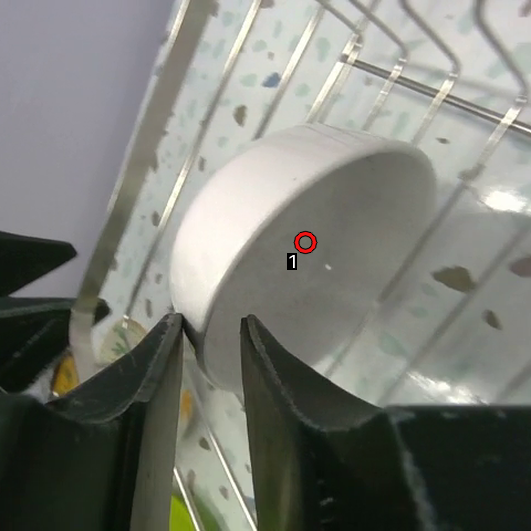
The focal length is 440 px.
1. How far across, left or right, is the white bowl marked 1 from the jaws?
Right 4.0 cm.
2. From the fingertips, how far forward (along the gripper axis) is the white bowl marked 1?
4.6 cm.
